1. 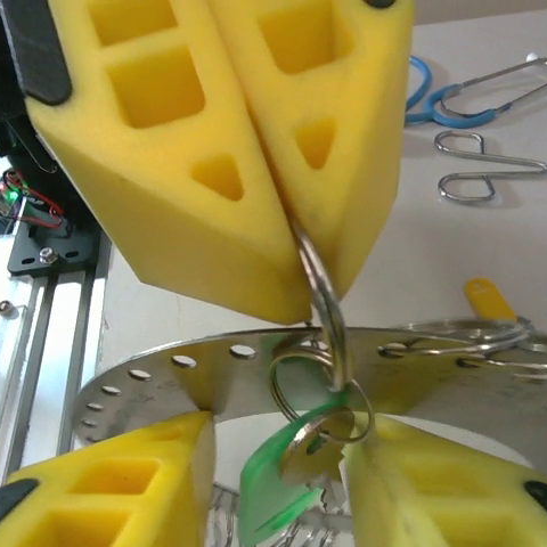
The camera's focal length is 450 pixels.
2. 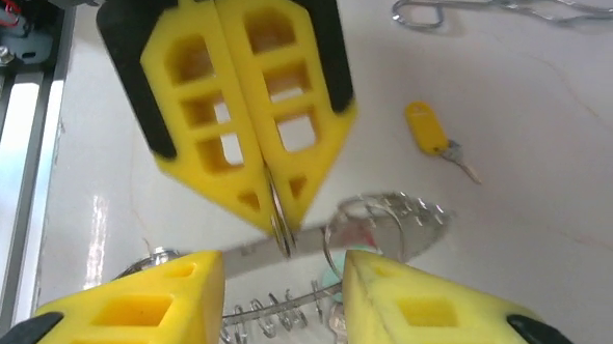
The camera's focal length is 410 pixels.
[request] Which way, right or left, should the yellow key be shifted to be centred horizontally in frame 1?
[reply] left
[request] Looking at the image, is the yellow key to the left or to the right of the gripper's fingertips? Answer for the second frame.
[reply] right
